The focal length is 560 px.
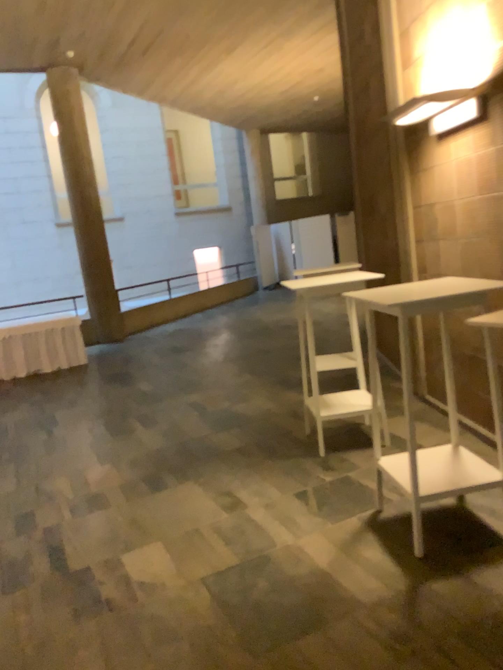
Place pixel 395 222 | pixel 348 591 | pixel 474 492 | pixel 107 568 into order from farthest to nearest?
pixel 395 222, pixel 474 492, pixel 107 568, pixel 348 591

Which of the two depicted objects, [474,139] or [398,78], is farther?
[398,78]

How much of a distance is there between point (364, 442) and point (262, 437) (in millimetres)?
767

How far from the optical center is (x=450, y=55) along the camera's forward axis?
11.2 ft

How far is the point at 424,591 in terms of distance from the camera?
2.25 m

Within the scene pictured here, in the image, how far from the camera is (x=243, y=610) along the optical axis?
2.28m

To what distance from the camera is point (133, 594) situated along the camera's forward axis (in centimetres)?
248

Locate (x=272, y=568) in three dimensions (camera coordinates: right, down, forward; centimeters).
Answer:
(10, 110, 254)

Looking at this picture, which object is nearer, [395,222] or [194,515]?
[194,515]

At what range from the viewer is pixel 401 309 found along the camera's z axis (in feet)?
7.84

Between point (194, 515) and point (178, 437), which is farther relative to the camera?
point (178, 437)

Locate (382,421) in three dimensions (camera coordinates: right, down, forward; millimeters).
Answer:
(688, 488, 2891)

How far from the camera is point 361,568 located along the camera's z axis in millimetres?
2453

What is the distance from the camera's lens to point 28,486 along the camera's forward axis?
383cm

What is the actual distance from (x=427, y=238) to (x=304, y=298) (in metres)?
1.20

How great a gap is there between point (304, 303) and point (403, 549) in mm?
1677

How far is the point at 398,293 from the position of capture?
8.27ft

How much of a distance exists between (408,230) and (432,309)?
235cm

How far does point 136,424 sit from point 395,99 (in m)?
3.46

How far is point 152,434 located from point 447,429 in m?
2.55

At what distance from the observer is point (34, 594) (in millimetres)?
2576

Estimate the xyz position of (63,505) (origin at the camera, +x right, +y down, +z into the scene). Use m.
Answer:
(-1.17, 1.11, 3.47)

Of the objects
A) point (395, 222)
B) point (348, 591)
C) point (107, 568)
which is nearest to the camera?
point (348, 591)
